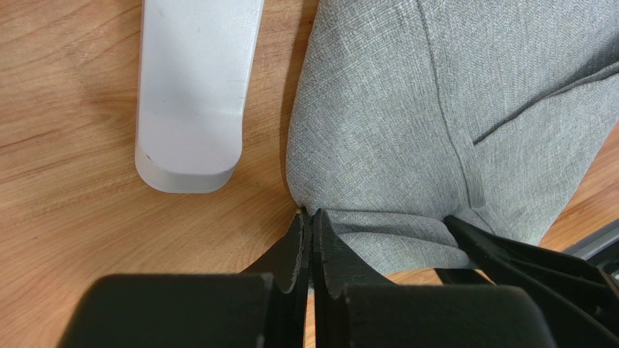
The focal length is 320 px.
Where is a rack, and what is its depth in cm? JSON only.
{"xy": [192, 87], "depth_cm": 8.6}
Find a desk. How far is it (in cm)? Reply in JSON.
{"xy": [72, 181], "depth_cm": 10.4}
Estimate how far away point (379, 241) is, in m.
0.168
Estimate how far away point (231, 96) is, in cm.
9.2
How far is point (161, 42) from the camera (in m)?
0.079
